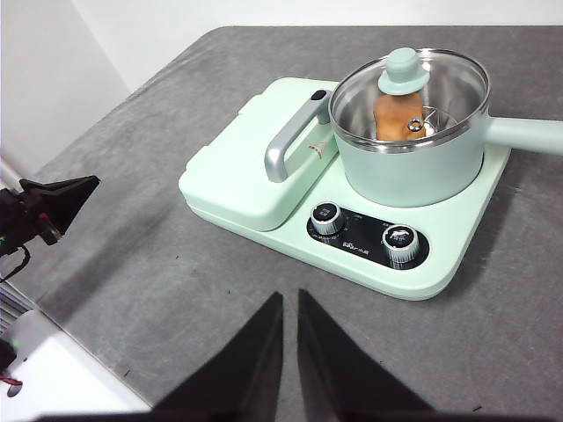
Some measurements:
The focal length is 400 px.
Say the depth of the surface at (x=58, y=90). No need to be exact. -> 140 cm.
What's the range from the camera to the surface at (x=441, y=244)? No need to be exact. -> 38 cm.
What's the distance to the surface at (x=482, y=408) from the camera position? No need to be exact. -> 33 cm.
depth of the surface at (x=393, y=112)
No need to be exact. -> 40 cm.
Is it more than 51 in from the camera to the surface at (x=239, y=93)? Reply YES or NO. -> NO.
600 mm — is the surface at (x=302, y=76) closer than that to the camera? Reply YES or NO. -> NO.
